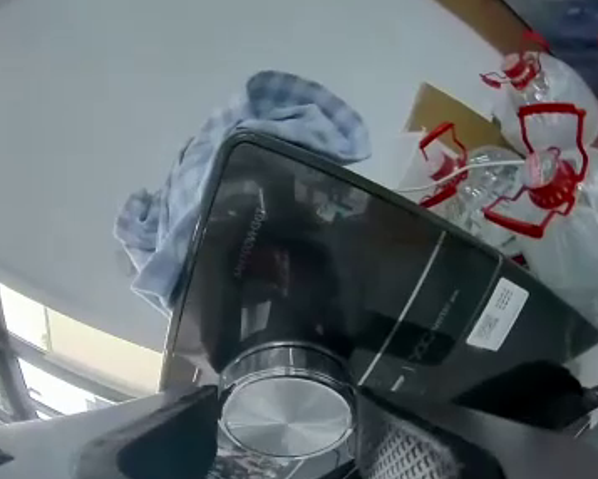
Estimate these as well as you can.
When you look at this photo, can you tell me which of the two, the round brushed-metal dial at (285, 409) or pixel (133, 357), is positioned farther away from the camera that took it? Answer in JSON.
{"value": "pixel (133, 357)"}
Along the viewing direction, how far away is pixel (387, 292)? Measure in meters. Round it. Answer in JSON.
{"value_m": 0.11}
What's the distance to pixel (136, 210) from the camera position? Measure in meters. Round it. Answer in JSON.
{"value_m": 0.19}
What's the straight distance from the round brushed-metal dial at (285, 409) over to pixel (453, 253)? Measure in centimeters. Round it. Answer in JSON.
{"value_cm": 10}
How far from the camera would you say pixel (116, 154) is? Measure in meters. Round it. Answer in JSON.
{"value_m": 0.69}
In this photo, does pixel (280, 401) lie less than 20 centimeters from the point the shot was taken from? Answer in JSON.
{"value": true}
